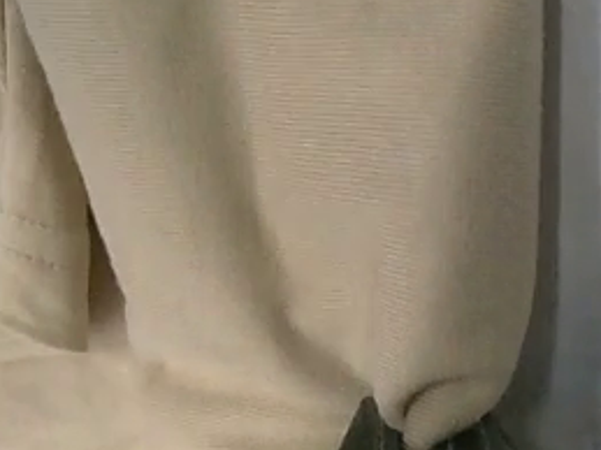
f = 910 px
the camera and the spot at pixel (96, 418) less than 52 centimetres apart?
Yes
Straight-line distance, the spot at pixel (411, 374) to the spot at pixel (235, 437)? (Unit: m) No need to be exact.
0.06
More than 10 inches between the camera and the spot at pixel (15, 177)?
No
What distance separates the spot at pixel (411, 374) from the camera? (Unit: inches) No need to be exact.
5
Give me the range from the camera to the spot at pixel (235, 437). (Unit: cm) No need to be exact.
18
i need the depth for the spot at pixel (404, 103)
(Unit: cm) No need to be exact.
13
